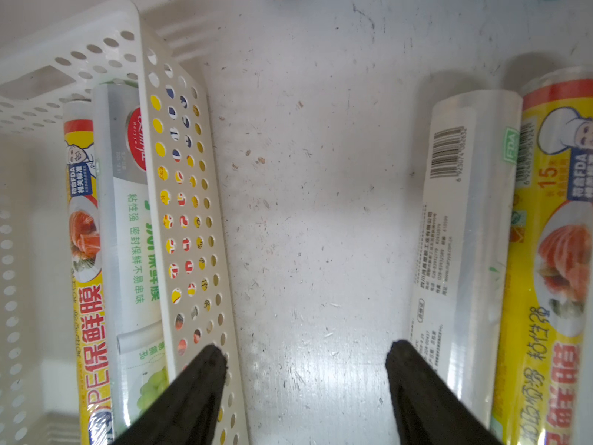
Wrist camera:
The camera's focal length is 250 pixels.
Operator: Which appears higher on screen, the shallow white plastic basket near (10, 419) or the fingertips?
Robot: the fingertips
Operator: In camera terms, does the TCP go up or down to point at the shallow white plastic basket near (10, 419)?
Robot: down
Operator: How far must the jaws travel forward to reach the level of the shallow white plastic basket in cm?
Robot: 7.2
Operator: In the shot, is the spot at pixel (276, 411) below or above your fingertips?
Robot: below
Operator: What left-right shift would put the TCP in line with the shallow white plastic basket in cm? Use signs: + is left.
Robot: +28.5
